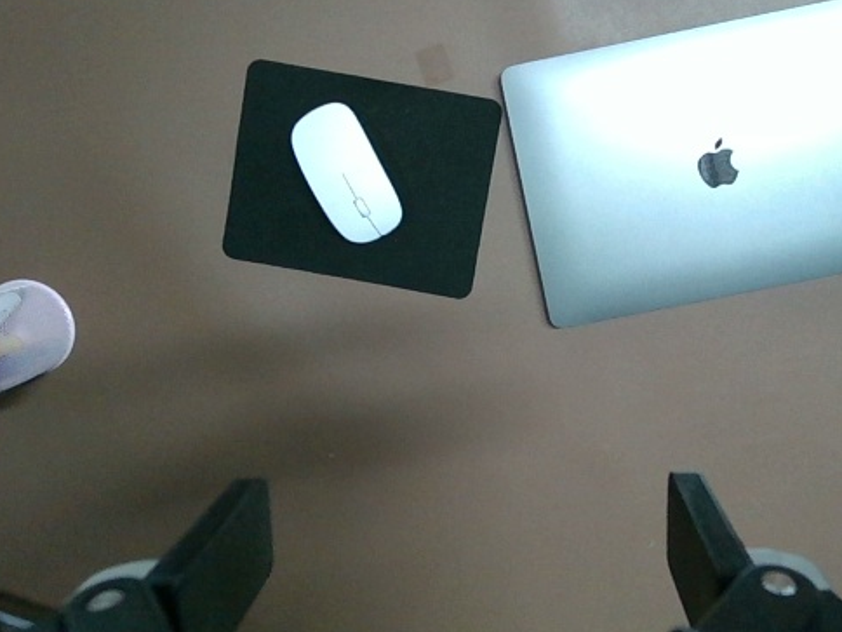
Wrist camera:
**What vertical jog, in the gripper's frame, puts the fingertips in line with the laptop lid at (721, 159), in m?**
Go 0.090 metres up.

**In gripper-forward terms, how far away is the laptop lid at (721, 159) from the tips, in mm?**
I'd say 372 millimetres.

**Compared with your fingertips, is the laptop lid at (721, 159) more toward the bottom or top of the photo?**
The laptop lid at (721, 159) is nearer the top of the photo than the fingertips.

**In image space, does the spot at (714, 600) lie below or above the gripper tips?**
The spot at (714, 600) appears below the gripper tips in the image.

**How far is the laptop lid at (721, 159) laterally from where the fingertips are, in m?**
0.171 metres right or so.

